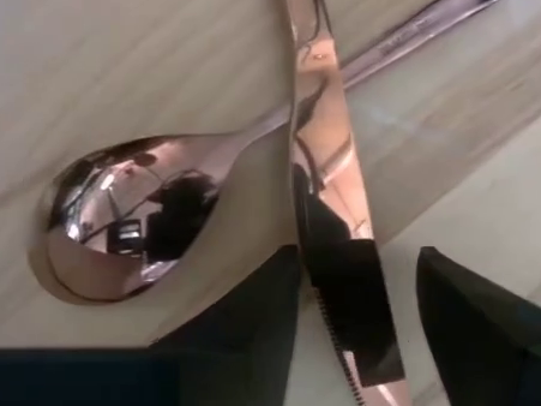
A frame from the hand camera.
Prompt: Would shifting the gripper to the right, as the camera sees it, shrink its sideways misalignment with the spoon at pixel (133,222)?
Response: no

Prompt: Scanning the photo from left to right, which object comes up first: the spoon at pixel (133,222) or the knife at pixel (318,157)?
Response: the spoon

